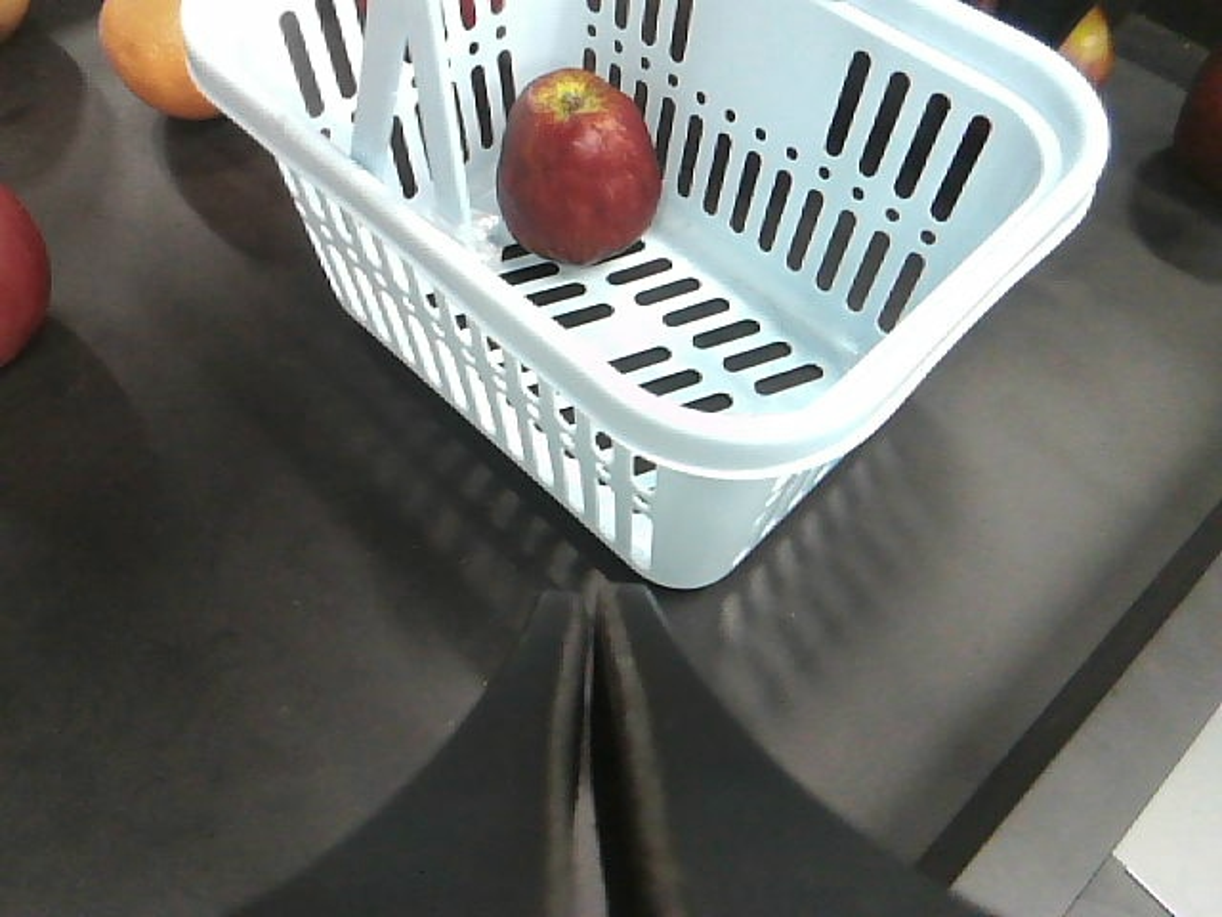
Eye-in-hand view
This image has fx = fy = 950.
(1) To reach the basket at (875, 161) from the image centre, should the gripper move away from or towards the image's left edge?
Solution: away from
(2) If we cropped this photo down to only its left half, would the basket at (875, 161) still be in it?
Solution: no
